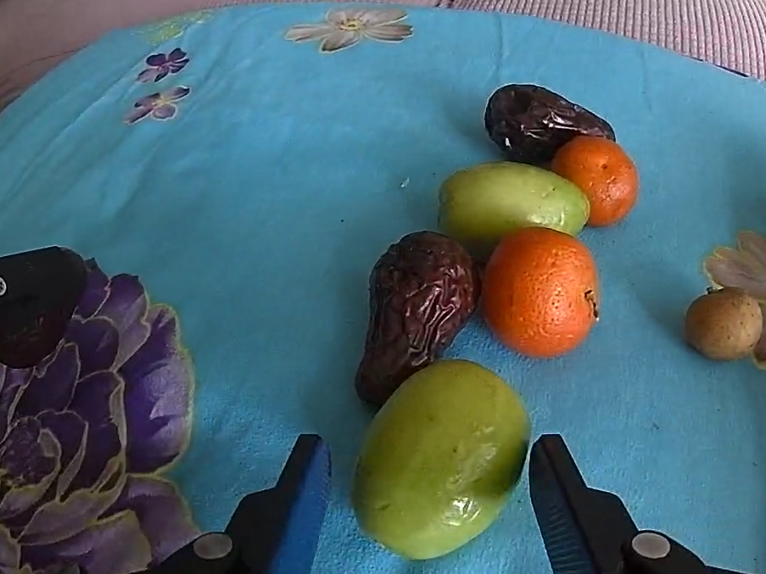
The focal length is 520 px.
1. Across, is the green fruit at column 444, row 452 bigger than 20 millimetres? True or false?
True
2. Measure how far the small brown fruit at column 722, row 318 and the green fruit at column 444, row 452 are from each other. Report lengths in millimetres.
100
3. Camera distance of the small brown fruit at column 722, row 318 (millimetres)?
145
